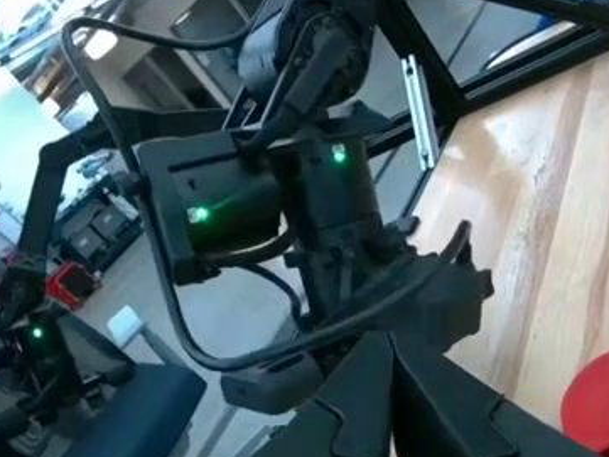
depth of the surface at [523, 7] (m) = 0.61
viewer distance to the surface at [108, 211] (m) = 5.66
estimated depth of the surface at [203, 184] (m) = 0.29
